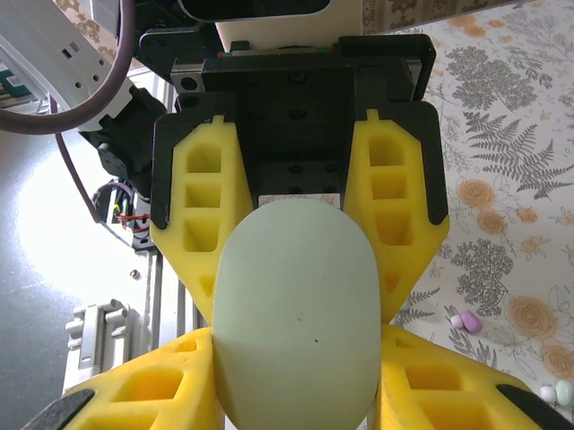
Input: At what distance from the camera does the wireless bluetooth earbuds located at 465,321 appear? Measure in cm.
Output: 32.9 cm
Input: At what distance from the camera does the point at 205,82 appear? Measure in cm.
Output: 11.8 cm
Input: At what distance from the camera does the point at 441,84 appear? Measure in cm.
Output: 51.9 cm
